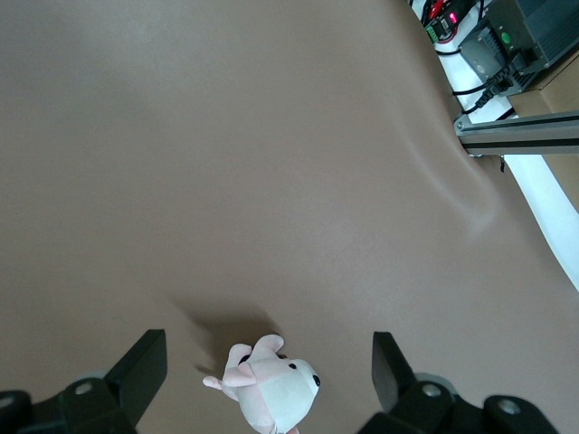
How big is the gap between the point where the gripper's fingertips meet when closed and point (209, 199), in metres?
0.408

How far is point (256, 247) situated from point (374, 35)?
0.372m

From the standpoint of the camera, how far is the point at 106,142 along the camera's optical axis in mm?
486

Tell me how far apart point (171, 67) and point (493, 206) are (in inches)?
22.38

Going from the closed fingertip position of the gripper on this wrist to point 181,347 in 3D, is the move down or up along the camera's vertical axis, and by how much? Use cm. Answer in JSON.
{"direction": "down", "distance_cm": 15.9}

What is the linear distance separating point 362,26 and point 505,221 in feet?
1.363

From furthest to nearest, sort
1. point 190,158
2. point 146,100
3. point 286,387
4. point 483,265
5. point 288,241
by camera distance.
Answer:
point 483,265 > point 288,241 > point 190,158 > point 146,100 > point 286,387

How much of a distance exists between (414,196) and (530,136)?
0.667 feet

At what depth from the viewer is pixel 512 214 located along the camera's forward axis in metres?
0.623

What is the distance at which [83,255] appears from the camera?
529 millimetres

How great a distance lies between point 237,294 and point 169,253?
0.130 m

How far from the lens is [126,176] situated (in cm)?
50.7

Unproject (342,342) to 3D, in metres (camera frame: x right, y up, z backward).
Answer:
(0.094, -0.227, -0.654)

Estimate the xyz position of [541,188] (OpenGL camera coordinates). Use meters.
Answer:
(0.428, 0.056, -0.597)

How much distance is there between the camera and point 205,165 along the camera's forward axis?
52.6 cm

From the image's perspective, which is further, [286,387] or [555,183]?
[555,183]

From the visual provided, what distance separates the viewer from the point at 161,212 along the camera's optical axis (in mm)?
534

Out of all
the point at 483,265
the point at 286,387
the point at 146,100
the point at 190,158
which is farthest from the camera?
the point at 483,265

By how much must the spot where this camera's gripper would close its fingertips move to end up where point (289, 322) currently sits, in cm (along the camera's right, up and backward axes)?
(0.6, -12.1, -46.9)

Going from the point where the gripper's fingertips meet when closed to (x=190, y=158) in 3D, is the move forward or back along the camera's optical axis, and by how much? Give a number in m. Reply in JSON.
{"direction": "forward", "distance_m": 0.354}

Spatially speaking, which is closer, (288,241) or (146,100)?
(146,100)

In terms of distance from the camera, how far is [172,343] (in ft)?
1.978

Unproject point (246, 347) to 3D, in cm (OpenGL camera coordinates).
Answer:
(-6.8, -19.0, -52.5)

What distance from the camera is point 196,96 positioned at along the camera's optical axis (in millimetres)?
493

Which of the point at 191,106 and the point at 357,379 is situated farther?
the point at 357,379

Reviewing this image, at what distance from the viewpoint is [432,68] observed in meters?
0.547

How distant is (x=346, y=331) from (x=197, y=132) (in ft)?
1.433
